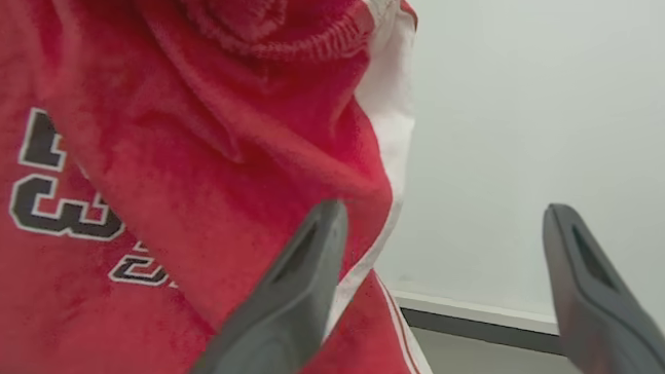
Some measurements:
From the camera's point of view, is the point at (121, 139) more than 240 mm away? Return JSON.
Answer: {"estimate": false}
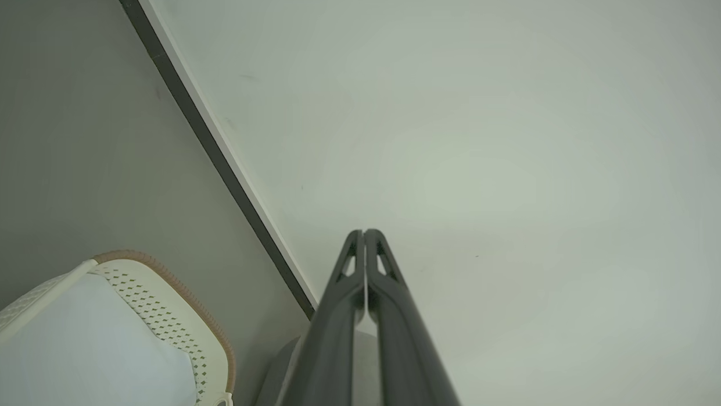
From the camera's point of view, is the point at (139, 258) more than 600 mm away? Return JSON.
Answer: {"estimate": false}
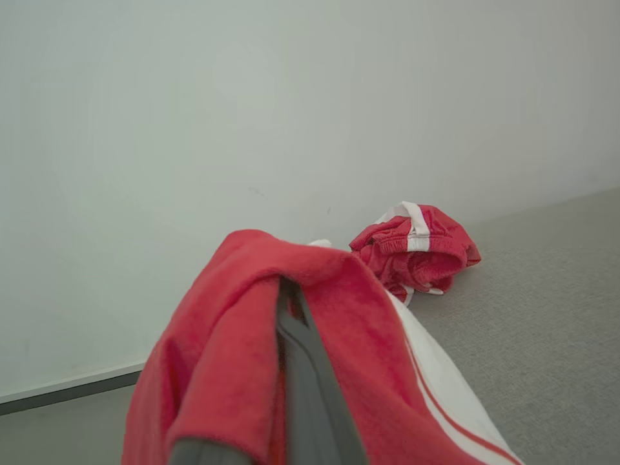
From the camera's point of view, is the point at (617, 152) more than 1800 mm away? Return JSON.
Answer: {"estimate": false}
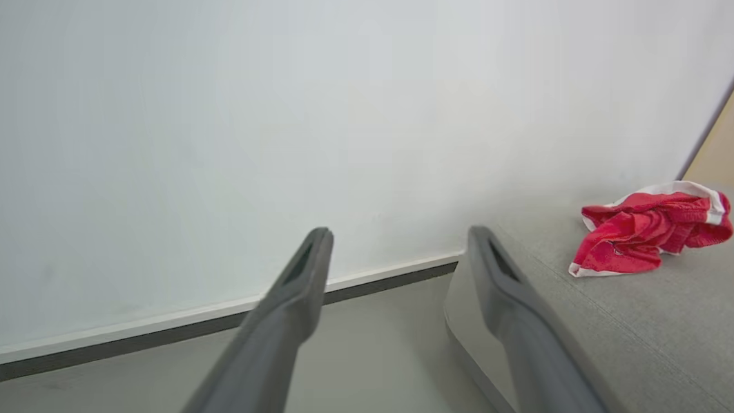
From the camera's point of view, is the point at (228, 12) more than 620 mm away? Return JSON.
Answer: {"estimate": false}
